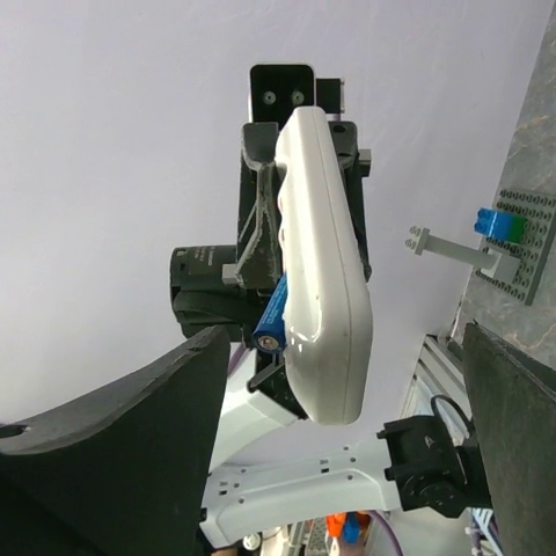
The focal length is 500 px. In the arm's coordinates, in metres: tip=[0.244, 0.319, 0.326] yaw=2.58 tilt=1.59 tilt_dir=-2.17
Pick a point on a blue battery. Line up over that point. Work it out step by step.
Blue battery: pixel (270, 329)
Going straight down, the gripper lands at: (343, 337)
Error right in the image ≈ -0.006 m
Error up in the image ≈ 0.002 m
Image right, in the arm's axes = (cos(yaw), sin(yaw)) = (cos(2.58), sin(2.58)) = (-0.846, 0.533)
Image up, in the arm's axes = (-sin(yaw), cos(yaw)) = (-0.533, -0.846)
Move = error right × image right + error up × image up = -0.006 × (-0.846, 0.533) + 0.002 × (-0.533, -0.846) = (0.004, -0.005) m
New position = tip + move = (0.244, 0.319) + (0.004, -0.005) = (0.248, 0.314) m
Distance to move = √(0.004² + (-0.005)²) = 0.006 m
Lined up already (within 0.02 m)? 0.006 < 0.02, so yes
